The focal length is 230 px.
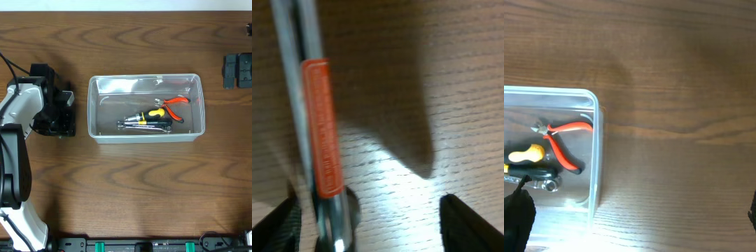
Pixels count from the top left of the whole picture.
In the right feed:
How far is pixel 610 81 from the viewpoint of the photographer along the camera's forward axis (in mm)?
377

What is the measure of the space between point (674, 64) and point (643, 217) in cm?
25.0

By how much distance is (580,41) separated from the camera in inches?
15.23

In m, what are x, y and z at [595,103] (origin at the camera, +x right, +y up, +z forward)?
(-0.042, 0.028, 0.279)

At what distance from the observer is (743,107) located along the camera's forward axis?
357 mm

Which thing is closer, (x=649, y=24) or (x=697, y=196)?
(x=697, y=196)

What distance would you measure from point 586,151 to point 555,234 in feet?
0.453

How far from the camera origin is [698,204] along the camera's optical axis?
0.349m

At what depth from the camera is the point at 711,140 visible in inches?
14.03

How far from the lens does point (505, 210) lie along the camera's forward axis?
0.078 metres

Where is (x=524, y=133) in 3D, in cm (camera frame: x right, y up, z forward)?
(-17.2, -1.2, 37.9)

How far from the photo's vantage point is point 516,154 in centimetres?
35.2

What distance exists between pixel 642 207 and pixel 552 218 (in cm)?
14.4

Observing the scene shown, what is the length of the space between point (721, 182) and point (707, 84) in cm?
15.8

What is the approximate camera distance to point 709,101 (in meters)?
0.362

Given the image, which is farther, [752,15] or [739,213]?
[752,15]

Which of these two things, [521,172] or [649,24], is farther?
[649,24]
